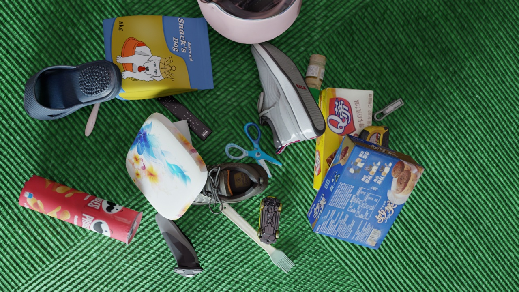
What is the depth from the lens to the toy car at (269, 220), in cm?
83.3
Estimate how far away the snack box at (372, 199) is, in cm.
76.7
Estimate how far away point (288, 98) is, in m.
0.77
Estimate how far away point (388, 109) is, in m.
0.85
